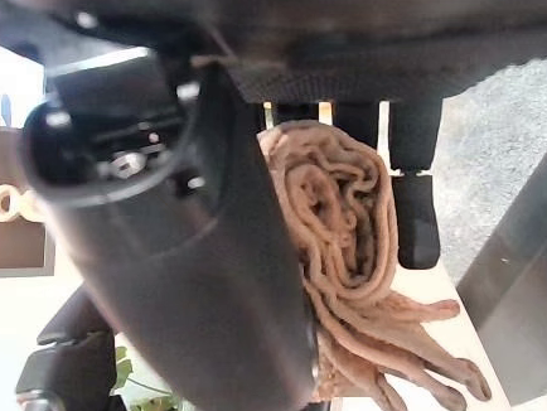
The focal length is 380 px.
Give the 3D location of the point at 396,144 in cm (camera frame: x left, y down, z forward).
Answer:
(-4.1, -2.0, 12.2)

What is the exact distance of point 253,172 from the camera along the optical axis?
0.213ft

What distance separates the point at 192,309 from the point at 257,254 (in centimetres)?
1.4

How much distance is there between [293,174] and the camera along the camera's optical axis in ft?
0.305

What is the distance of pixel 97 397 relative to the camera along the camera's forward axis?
6.61 inches

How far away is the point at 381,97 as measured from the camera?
0.072 metres

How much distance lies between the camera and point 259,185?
67 millimetres

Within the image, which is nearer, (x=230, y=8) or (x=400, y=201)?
(x=230, y=8)

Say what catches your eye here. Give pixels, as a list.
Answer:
- tan folds (344, 233)

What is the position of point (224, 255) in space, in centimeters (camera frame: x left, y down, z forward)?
(0.8, 0.8, 6.2)

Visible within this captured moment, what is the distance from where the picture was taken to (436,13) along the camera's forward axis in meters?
0.048

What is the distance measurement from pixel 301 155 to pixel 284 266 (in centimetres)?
3.3

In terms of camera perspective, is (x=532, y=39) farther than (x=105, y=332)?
No

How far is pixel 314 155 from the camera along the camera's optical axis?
0.097m

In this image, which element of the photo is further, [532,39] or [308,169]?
[308,169]

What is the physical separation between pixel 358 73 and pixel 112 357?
0.169m

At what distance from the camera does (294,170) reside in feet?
0.308

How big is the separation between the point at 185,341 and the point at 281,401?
31 mm
